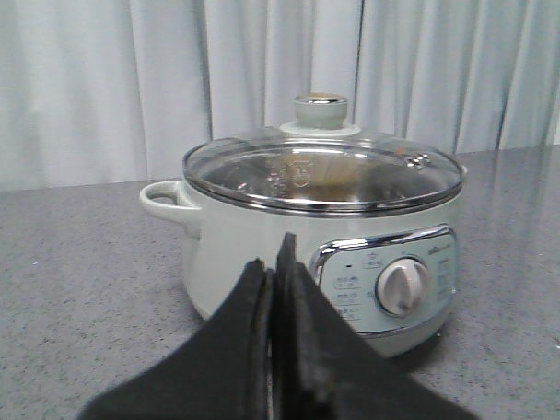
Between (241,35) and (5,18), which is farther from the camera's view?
(241,35)

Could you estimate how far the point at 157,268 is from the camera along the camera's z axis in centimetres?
50.2

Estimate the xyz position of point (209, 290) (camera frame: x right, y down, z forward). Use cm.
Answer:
(-5.4, 6.2, 35.0)

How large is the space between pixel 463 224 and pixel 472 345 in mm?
281

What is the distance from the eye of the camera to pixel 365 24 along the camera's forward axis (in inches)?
31.54

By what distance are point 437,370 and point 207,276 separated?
190 mm

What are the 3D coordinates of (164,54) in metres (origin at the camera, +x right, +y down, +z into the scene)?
(-0.186, -0.250, 0.720)

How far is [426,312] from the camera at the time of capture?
323mm

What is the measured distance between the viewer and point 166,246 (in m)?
0.554

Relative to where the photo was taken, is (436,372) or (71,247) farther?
(71,247)

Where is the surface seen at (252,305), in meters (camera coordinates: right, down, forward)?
(-0.006, 0.020, 0.096)

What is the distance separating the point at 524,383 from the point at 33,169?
722 millimetres

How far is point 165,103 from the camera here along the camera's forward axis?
2.466 feet

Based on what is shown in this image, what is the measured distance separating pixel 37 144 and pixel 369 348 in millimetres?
763

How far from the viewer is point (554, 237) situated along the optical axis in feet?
1.955

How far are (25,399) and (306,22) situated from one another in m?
0.678

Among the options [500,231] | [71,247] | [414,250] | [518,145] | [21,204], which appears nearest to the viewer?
[414,250]

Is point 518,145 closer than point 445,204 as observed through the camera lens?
No

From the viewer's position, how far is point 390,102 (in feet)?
2.895

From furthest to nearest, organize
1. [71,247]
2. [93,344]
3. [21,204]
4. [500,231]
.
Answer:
[21,204]
[500,231]
[71,247]
[93,344]

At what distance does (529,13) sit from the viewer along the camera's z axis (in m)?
0.913

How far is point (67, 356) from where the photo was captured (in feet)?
1.199

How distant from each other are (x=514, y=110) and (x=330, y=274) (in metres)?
0.888
